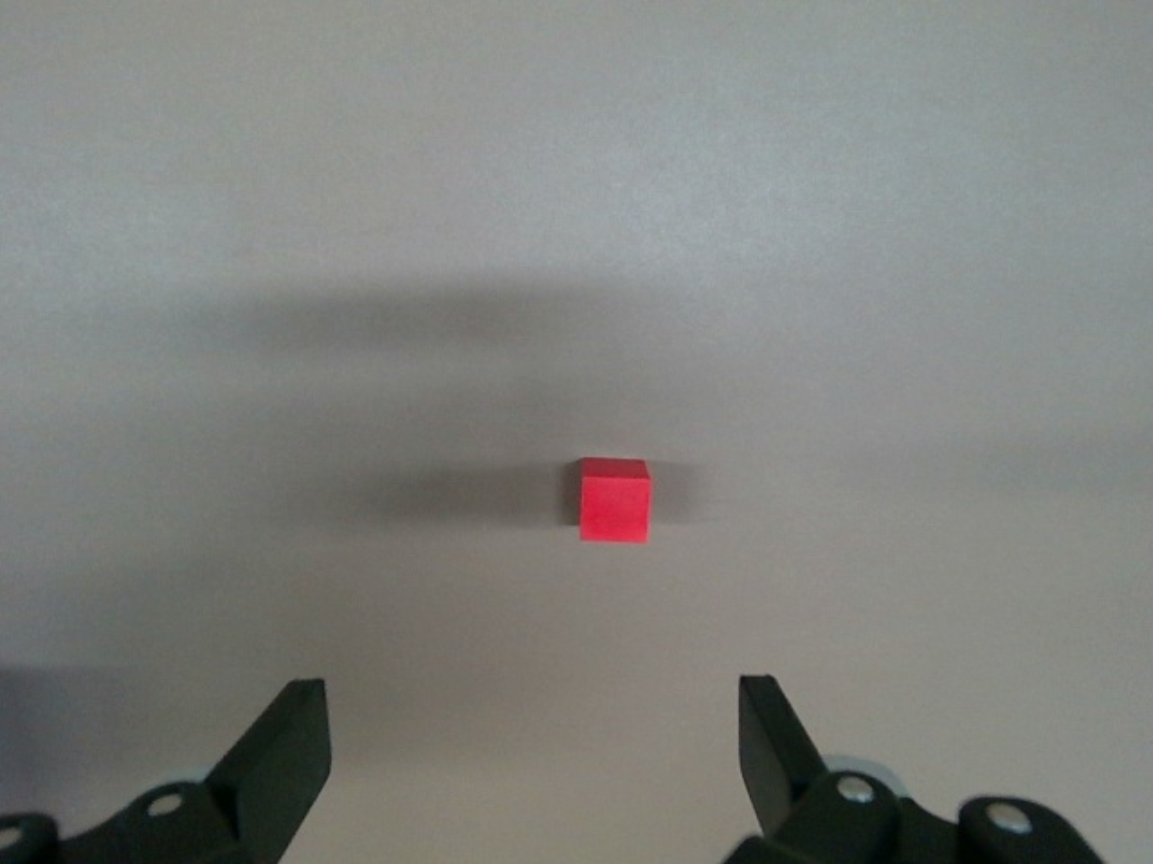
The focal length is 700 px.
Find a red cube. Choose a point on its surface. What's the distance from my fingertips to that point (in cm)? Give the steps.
Where the fingertips would meet: at (534, 688), depth ≈ 16.4 cm
Red cube: at (615, 485), depth ≈ 35.5 cm
Ahead = object depth - fingertip depth = 35.5 - 16.4 = 19.1 cm
Right of the fingertips ≈ 2.8 cm
Down from the fingertips ≈ -3.4 cm
Straight-line distance = √(ahead² + right² + down²) = √(19.1² + 2.8² + (-3.4)²) = 19.6 cm
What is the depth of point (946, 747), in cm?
43.2
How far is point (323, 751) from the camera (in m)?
0.146
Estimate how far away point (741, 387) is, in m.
0.375
